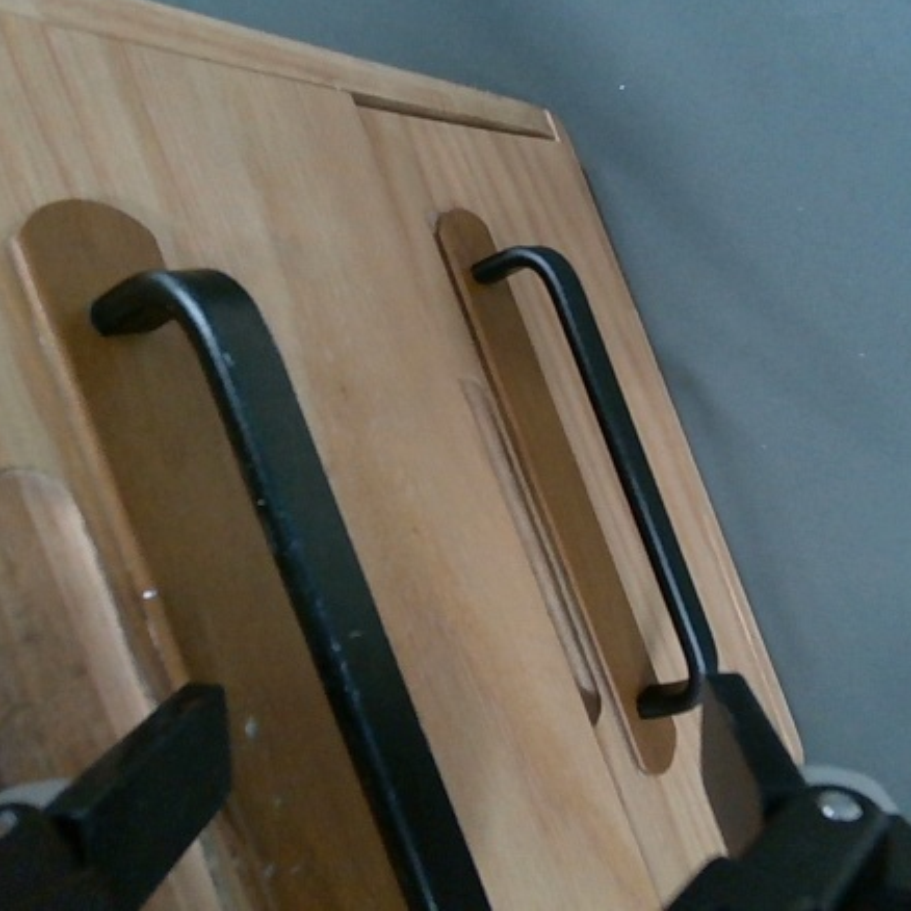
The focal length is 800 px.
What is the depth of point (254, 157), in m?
0.20
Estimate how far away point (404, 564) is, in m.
0.20
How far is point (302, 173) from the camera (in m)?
0.21
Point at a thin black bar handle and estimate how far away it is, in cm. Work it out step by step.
Location: (279, 477)
Edges: (150, 270), (473, 862)
Apparent size = sqrt((473 - 150)^2 + (862 - 270)^2) = 674 px
Physical size ≈ 12.1 cm
Depth = focal length * physical size / apparent size = 800 * 12.1 / 674 = 14.4 cm
